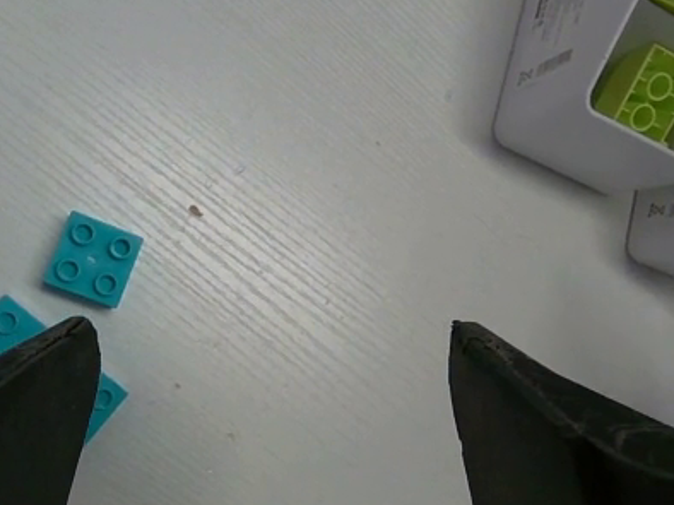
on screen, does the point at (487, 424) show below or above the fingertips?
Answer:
The point at (487, 424) appears below the fingertips in the picture.
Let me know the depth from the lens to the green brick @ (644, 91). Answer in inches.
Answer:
It's roughly 13 inches from the lens.
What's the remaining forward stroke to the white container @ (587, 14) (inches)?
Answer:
About 8 inches along the axis.
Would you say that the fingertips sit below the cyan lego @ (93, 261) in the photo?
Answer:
Yes.
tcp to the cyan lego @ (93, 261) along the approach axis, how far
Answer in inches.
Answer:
4 inches in the pointing direction.
